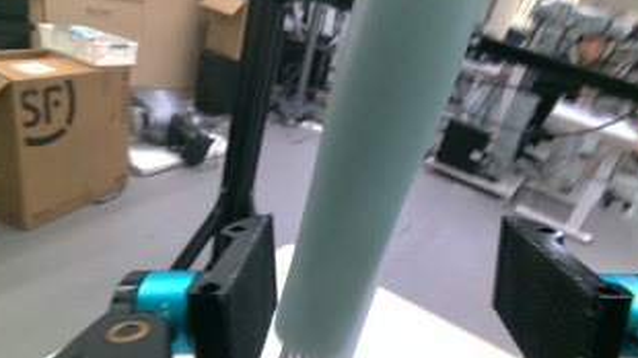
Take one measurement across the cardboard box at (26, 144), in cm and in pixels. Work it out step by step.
Physical size ≈ 57.0 cm
Edges: (15, 56), (37, 225)
Size in the image = √((37 − 15)² + (225 − 56)²) = 170 px
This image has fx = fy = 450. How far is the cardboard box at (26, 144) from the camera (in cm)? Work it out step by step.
Distance from the camera = focal length × physical size ÷ size in the image = 450 × 57.0 ÷ 170 = 150.9 cm
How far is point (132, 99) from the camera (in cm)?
225.4
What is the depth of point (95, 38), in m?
1.646
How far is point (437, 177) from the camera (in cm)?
320.9
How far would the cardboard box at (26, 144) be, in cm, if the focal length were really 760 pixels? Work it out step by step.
Distance from the camera = focal length × physical size ÷ size in the image = 760 × 57.0 ÷ 170 = 254.8 cm
